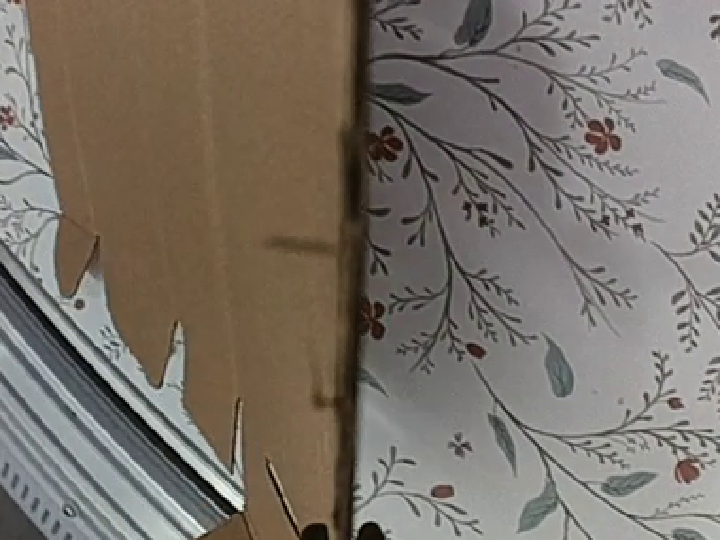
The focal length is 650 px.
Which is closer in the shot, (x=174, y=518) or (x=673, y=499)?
(x=673, y=499)

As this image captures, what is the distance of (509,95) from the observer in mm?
239

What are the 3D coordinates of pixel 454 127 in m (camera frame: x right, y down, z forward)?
(0.038, -0.056, 0.249)

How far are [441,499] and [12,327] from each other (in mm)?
274

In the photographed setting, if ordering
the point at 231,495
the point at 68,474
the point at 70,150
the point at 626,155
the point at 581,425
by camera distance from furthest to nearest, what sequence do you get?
the point at 68,474, the point at 231,495, the point at 70,150, the point at 581,425, the point at 626,155

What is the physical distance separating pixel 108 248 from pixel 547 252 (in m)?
0.193

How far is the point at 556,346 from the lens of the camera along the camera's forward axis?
25.1cm

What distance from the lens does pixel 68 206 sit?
315 millimetres

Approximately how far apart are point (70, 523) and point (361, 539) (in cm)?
37.1

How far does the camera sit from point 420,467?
282 mm

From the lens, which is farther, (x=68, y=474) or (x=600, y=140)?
(x=68, y=474)

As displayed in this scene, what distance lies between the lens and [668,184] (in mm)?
224

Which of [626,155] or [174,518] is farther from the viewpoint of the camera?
[174,518]

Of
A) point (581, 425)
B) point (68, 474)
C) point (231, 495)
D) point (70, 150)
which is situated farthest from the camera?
point (68, 474)

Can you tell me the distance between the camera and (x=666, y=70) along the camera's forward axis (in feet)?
0.708

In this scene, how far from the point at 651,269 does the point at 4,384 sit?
38.0 centimetres

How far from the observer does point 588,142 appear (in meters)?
0.232

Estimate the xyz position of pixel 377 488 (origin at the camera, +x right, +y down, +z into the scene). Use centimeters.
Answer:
(0.8, 10.3, 29.3)

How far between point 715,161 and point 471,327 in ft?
0.387

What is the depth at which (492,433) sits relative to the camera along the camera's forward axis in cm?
26.7

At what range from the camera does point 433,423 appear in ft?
0.906

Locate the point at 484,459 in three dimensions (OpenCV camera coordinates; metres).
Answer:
(0.054, 0.083, 0.271)

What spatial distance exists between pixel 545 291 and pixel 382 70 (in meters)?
0.110
